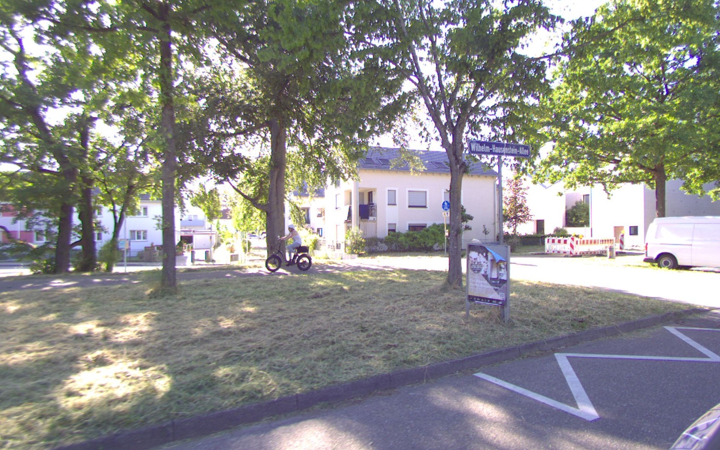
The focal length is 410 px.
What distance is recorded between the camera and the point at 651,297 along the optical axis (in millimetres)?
8423

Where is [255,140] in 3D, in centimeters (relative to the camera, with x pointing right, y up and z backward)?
(-503, 392, -2002)

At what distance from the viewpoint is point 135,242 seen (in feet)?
152

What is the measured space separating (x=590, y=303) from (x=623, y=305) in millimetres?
552

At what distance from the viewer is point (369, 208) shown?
36.1m

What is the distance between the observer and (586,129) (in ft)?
65.9

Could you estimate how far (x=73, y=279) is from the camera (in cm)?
1228

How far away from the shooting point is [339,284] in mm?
10050

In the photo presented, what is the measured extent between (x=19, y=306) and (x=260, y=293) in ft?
13.6

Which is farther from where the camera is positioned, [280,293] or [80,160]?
[80,160]

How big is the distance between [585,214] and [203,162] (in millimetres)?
47286

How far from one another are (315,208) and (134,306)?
53.5m

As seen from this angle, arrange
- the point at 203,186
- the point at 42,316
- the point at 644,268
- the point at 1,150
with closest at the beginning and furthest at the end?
1. the point at 42,316
2. the point at 644,268
3. the point at 1,150
4. the point at 203,186

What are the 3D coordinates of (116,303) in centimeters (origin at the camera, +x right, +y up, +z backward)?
(-451, -140, -769)

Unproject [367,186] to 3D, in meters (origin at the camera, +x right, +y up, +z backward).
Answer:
(0.64, 3.24, -36.00)

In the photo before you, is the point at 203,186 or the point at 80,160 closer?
the point at 80,160

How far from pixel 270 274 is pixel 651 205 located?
4579 centimetres

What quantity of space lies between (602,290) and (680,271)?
7481mm

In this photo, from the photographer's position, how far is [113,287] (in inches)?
392

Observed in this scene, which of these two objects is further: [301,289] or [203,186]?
[203,186]

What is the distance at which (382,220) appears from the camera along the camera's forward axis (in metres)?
35.6

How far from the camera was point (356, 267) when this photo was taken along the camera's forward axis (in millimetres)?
15786

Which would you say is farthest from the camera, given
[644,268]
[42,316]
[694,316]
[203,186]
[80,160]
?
[203,186]
